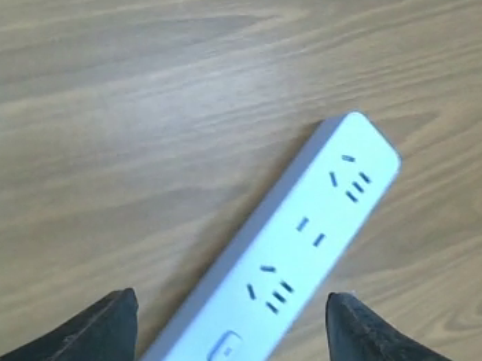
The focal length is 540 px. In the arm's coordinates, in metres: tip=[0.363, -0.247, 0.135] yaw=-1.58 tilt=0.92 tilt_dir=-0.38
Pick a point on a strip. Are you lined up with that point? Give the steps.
Strip: pixel (276, 276)
Going straight down, the gripper lands at: (135, 264)
Offset right in the image ≈ 0.062 m
Offset up in the image ≈ -0.006 m
Image right, in the arm's axes = (cos(yaw), sin(yaw)) = (cos(-1.58), sin(-1.58)) = (-0.009, -1.000)
Image up, in the arm's axes = (-sin(yaw), cos(yaw)) = (1.000, -0.009)
Move = offset right × image right + offset up × image up = 0.062 × (-0.009, -1.000) + (-0.006) × (1.000, -0.009) = (-0.007, -0.062) m
Goal = tip + move = (0.363, -0.247) + (-0.007, -0.062) = (0.356, -0.309) m
Length of the move = √((-0.007)² + (-0.062)²) = 0.062 m
Lined up (within 0.02 m)? 0.062 ≥ 0.02, so no
